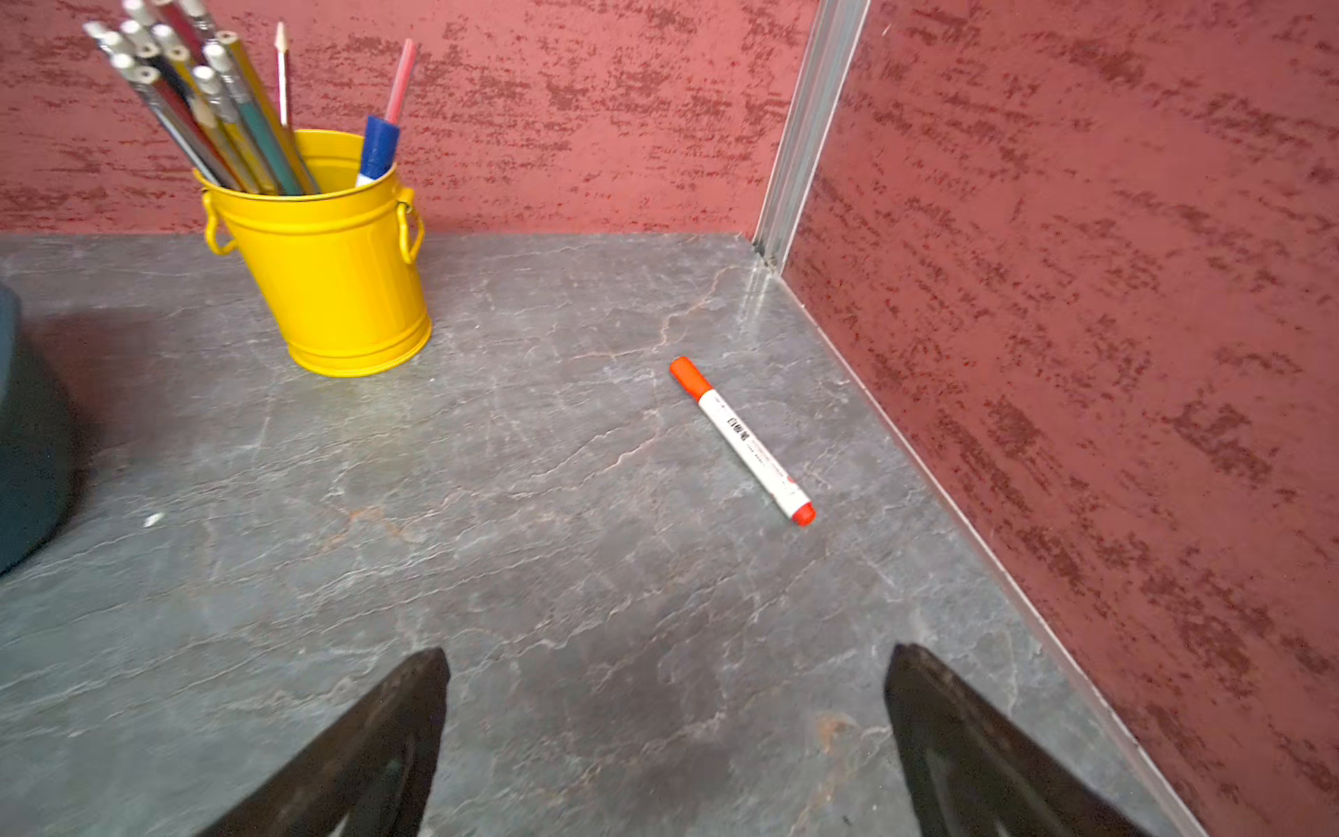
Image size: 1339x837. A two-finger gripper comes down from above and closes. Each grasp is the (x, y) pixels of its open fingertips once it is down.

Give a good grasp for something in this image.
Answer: [[699, 448], [750, 421]]

